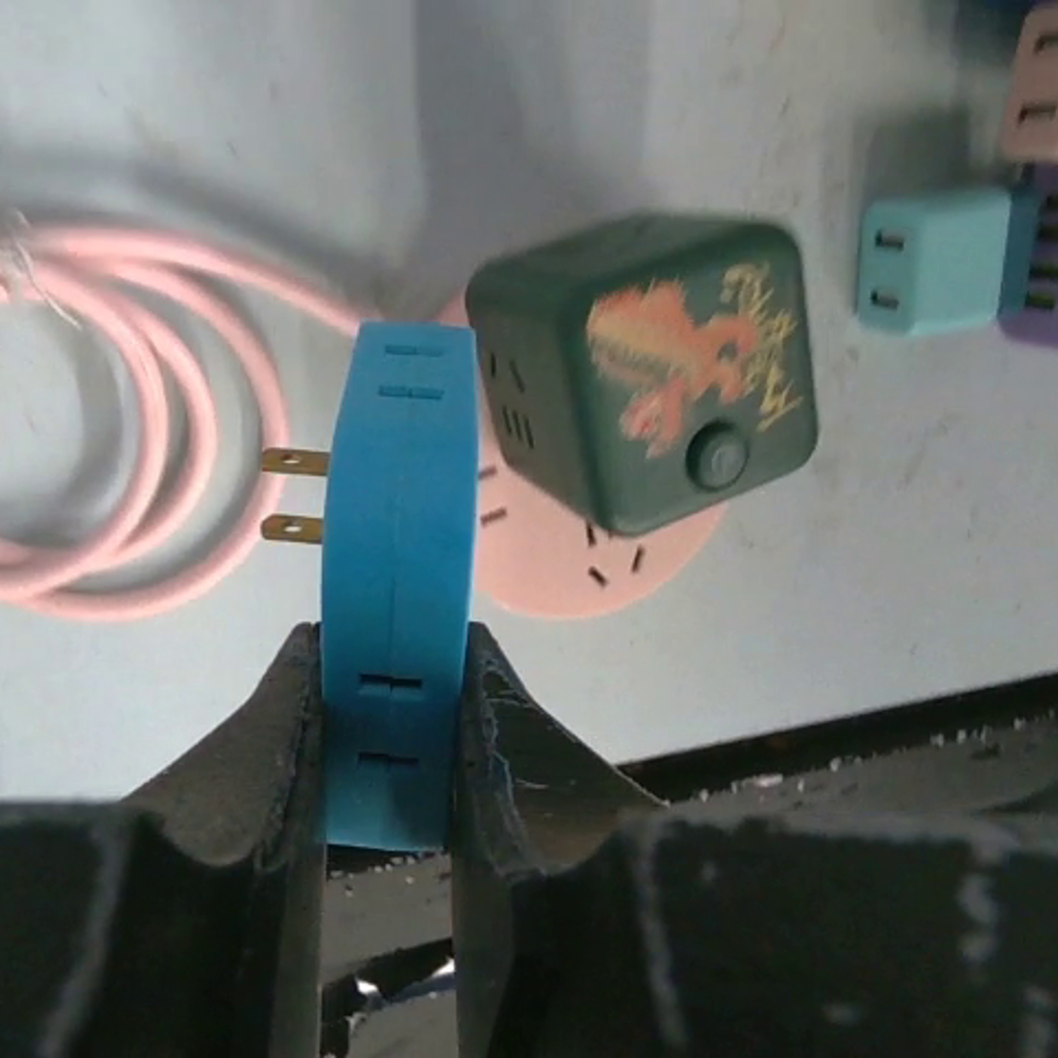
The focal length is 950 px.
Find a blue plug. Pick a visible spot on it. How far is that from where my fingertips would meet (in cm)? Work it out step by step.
Where the fingertips would meet: at (394, 644), depth ≈ 14.9 cm
Blue plug: at (400, 523), depth ≈ 10.2 cm
Forward = object depth - fingertip depth = 10.2 - 14.9 = -4.7 cm
Right of the fingertips ≈ 0.1 cm
Down from the fingertips ≈ -1.9 cm
Total distance = √(forward² + right² + down²) = √((-4.7)² + 0.1² + (-1.9)²) = 5.1 cm
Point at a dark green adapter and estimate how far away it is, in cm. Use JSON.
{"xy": [640, 318], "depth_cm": 18.4}
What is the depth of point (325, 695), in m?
0.110
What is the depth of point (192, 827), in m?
0.073
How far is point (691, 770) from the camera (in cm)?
35.7
